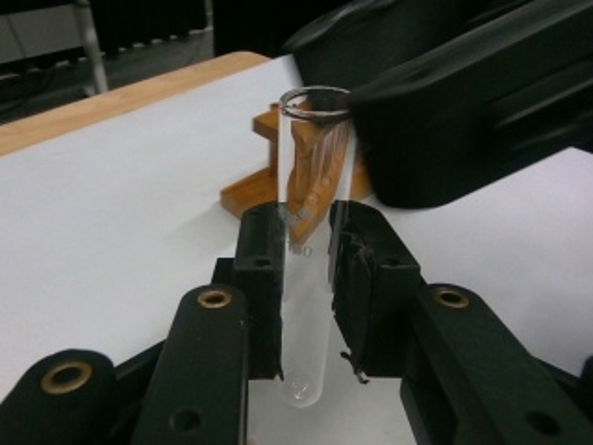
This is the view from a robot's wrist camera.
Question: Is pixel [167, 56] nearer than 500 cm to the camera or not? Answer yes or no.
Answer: Yes.

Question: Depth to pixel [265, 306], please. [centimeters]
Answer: 7.9 cm.

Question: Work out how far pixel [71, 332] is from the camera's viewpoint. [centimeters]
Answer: 21.0 cm.

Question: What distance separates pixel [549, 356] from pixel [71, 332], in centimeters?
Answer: 26.5 cm.

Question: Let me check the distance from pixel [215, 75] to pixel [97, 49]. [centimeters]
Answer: 130.0 cm.

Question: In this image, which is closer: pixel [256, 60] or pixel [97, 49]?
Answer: Pixel [256, 60].

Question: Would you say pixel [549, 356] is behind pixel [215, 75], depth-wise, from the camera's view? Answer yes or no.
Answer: No.

